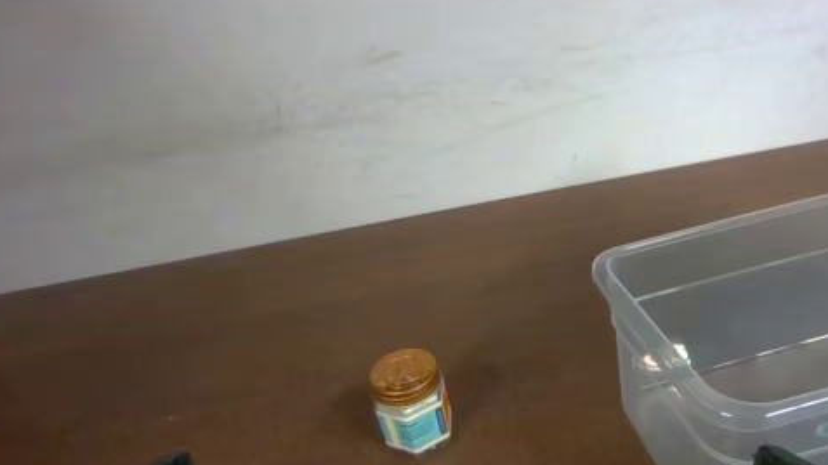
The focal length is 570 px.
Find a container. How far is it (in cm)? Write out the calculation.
Location: (405, 377)
Opposite edges: (399, 351), (422, 451)
Size in pixels = √((422 - 399)² + (451 - 351)²) = 103 px
Real size ≈ 6.0 cm
Depth = focal length × real size / size in pixels = 570 × 6.0 / 103 = 33.2 cm
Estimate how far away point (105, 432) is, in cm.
39.8
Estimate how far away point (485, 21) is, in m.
0.542
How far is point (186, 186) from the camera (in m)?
0.597
